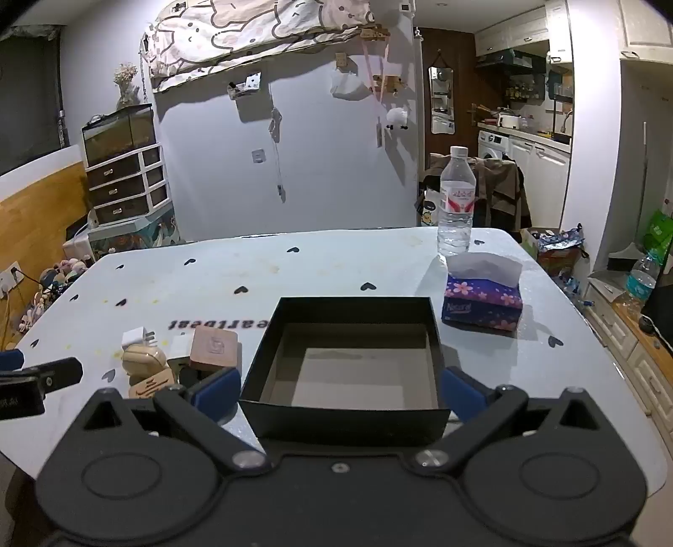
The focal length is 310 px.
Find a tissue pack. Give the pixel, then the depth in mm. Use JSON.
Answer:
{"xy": [482, 301], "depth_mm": 389}

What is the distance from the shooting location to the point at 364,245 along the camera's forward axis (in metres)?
0.656

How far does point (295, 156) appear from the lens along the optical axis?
1.156 meters

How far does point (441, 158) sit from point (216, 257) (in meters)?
0.877

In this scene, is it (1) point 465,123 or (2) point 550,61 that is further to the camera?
(1) point 465,123

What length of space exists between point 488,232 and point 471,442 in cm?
71.4

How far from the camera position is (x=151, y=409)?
0.072 m

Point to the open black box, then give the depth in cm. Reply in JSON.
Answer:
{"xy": [353, 314], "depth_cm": 39.4}

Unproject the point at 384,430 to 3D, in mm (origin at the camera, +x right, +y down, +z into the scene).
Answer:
(37, 122, 258)

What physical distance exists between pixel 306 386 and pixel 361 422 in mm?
115

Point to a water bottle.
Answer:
(457,202)

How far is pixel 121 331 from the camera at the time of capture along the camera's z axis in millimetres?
459

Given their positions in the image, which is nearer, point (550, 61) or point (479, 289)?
point (479, 289)

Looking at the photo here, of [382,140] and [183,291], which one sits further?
[382,140]

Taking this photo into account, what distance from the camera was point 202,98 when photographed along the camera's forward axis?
1.001 metres

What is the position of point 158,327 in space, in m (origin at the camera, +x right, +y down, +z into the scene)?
(-0.311, 0.060, 0.463)

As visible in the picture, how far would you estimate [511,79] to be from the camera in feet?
7.601

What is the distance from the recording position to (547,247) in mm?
1436

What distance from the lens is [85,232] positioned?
3.507ft

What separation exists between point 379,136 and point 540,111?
7.195ft
